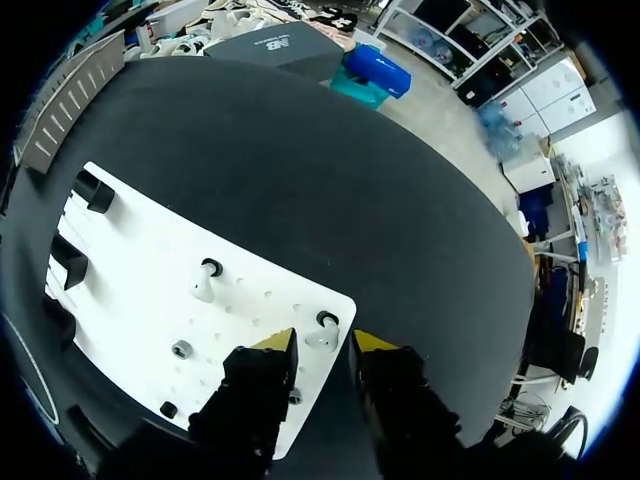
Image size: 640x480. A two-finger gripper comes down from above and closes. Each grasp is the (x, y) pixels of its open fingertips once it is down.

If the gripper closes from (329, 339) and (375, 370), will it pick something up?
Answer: No

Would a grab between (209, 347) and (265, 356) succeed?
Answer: No

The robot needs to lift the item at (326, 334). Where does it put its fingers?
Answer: [[290, 331], [344, 330]]

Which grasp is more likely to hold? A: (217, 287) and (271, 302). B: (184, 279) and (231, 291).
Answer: B

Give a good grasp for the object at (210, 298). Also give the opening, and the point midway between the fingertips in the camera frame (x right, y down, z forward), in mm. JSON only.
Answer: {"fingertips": [[184, 272], [234, 288]], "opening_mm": 34, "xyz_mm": [-70, 18, 113]}

